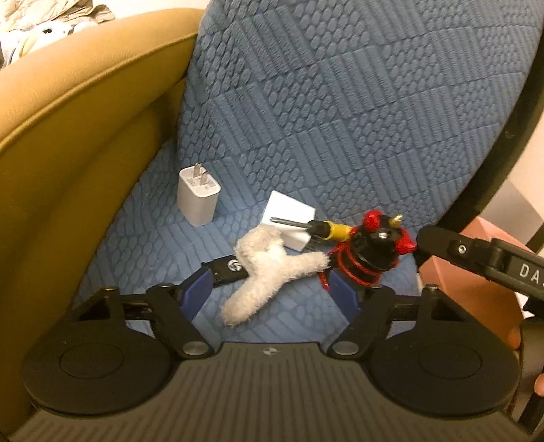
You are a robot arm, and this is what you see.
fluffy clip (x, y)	269,269
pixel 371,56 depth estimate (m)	0.194
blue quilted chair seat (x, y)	143,218
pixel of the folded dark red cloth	no folded dark red cloth in view
